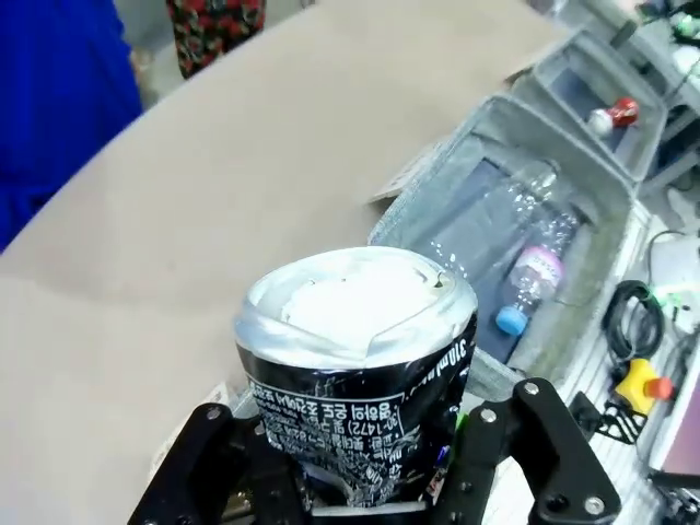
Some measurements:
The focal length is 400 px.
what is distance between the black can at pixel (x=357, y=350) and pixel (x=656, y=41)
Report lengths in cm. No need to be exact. 181
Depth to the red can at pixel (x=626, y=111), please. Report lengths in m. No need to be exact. 0.52
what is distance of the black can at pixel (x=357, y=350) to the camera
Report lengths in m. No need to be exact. 0.08
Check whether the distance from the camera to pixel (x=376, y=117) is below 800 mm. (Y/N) Y
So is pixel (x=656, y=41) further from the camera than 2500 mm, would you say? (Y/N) N
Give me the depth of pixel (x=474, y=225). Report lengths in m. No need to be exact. 0.45
